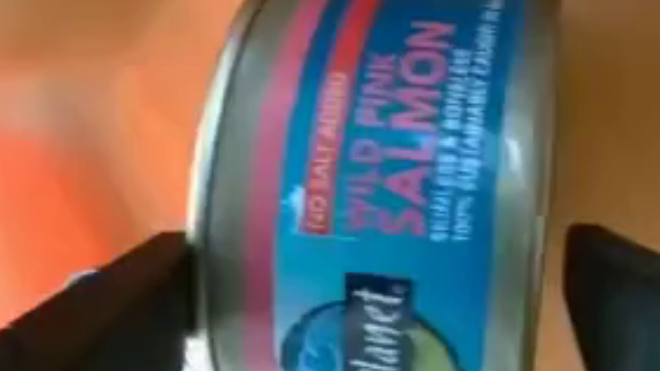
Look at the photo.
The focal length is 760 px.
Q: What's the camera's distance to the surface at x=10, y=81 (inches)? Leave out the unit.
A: 9.7
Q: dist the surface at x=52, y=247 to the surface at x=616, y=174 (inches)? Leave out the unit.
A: 7.1
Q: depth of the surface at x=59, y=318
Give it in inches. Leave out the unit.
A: 3.0
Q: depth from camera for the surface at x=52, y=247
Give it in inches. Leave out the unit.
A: 9.9
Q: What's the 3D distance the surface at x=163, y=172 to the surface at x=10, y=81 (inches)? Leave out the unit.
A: 2.3
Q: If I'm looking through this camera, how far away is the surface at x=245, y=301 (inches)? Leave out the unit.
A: 4.1
